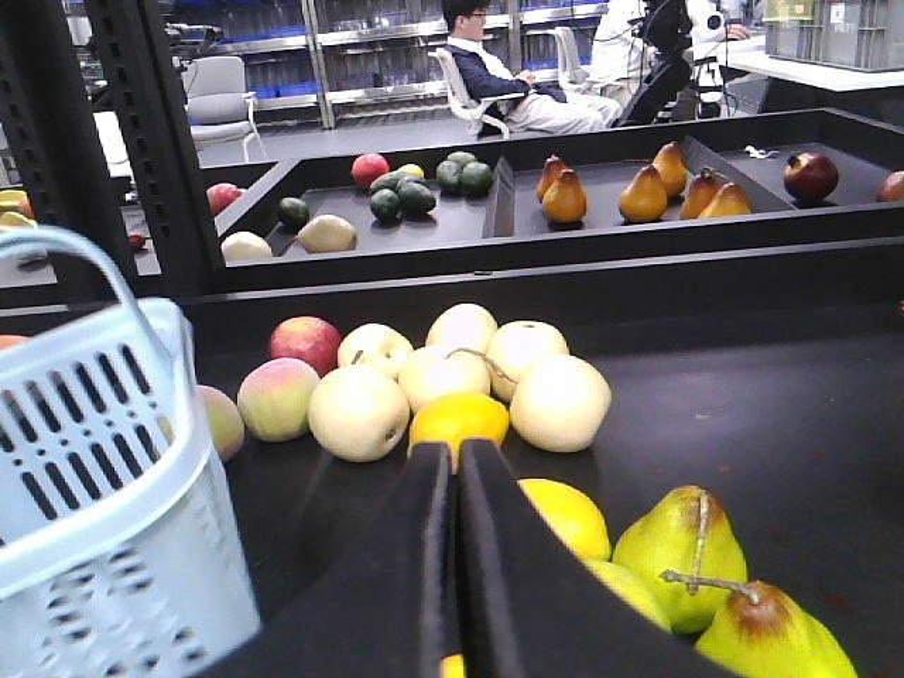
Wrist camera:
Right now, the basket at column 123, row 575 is 9 inches from the gripper tips.
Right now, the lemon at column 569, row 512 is 13 inches from the gripper tips.
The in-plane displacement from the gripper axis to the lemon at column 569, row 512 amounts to 3 inches right and 8 inches down.
